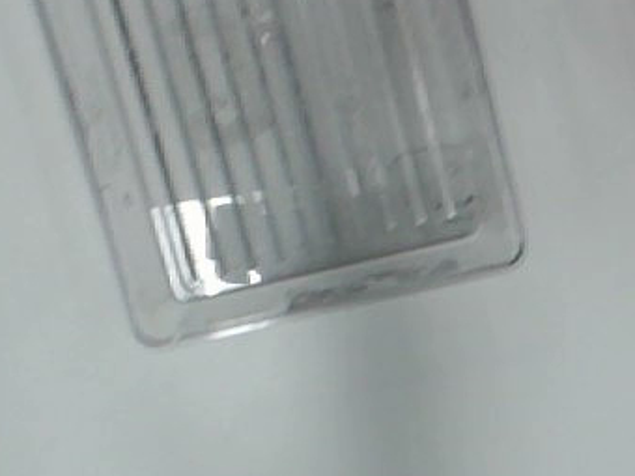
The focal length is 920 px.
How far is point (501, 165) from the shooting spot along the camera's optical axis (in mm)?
342

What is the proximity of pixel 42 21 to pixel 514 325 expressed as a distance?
20.6 centimetres

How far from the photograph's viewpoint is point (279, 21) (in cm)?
33.7

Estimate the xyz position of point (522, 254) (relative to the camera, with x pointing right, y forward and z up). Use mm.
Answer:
(78, 346, -6)

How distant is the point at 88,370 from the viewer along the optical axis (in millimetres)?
349

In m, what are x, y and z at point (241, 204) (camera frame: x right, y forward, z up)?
(-0.028, 0.343, 0.012)

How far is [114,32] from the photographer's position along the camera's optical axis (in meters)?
0.338

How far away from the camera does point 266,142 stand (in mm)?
341

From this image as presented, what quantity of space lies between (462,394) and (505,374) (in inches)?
0.72

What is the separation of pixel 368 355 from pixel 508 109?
10.7 centimetres

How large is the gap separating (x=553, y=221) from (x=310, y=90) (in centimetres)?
10.3

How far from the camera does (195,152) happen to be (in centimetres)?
34.1

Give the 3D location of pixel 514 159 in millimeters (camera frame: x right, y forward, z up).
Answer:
(74, 342, 29)

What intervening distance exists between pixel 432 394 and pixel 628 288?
0.085 metres

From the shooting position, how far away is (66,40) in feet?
1.108

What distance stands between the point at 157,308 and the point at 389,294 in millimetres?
87

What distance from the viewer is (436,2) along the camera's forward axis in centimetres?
33.6

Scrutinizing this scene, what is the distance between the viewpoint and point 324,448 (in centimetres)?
35.2
